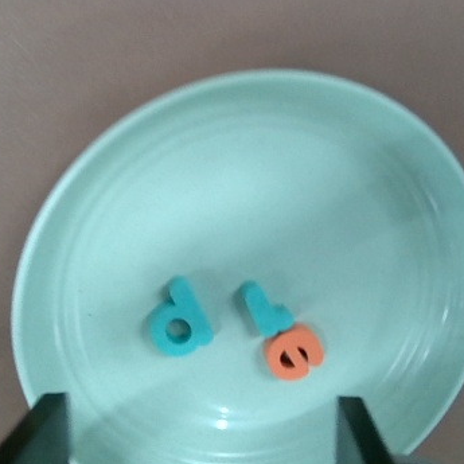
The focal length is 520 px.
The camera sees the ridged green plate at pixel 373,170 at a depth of 22.4 centimetres.
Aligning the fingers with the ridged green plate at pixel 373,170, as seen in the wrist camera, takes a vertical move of 7.5 centimetres up.
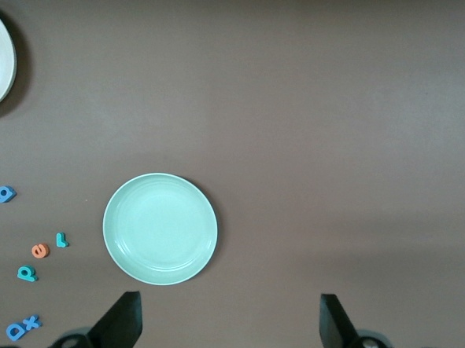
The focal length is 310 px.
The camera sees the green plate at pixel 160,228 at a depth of 54.6 centimetres.
